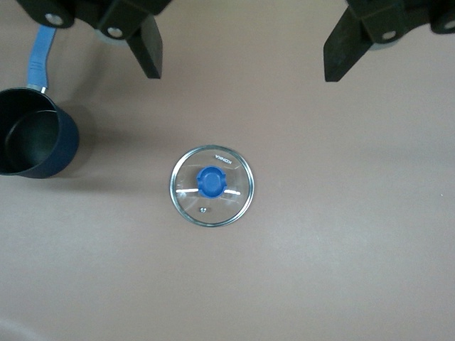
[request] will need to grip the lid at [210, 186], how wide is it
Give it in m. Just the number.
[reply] 0.174
